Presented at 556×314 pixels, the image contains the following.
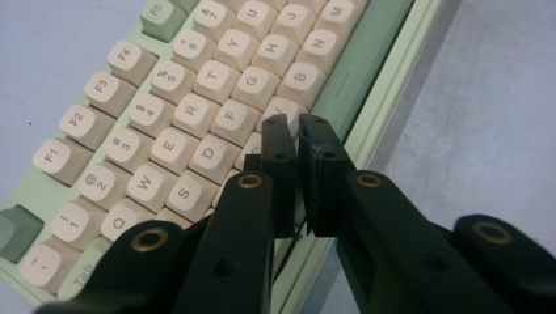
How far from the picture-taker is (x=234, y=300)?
0.151ft

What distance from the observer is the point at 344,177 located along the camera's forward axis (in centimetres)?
8.3

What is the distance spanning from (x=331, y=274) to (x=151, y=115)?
106 mm

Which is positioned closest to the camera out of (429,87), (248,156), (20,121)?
(248,156)

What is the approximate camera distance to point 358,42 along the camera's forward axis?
0.409 ft

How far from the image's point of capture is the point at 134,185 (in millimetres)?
120

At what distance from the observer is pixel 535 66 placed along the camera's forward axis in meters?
0.133

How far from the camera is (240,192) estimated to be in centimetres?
7.4

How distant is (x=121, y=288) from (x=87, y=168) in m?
0.104

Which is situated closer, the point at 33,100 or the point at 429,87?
the point at 429,87

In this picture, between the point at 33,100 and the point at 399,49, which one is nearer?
the point at 399,49

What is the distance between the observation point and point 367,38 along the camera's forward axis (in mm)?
124

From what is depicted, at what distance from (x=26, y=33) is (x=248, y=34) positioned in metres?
0.206

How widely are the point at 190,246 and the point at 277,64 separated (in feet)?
0.298

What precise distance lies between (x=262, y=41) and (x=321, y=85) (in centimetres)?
3.9

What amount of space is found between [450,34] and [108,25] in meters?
0.224

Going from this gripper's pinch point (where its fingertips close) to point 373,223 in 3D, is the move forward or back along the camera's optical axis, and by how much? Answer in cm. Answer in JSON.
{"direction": "back", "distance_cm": 4.5}

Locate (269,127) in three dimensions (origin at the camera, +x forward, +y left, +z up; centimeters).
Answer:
(10.1, 0.3, 1.1)

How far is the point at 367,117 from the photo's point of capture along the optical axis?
0.394ft

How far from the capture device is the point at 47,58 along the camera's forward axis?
207 millimetres

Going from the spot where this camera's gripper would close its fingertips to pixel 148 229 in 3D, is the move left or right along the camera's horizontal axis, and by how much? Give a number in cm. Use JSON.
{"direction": "left", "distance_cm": 3.4}

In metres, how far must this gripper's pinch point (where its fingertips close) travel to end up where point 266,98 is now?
0.030

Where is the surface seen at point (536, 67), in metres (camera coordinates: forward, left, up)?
(0.133, -0.122, 0.043)

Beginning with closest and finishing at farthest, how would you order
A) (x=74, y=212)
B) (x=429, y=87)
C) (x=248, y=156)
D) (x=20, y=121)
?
(x=248, y=156)
(x=74, y=212)
(x=429, y=87)
(x=20, y=121)

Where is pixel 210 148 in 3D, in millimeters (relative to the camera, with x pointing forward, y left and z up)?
(120, 29, 4)

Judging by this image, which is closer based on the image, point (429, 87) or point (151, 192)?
point (151, 192)

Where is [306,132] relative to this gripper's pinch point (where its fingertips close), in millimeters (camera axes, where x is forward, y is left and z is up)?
(-9, -5, 4)
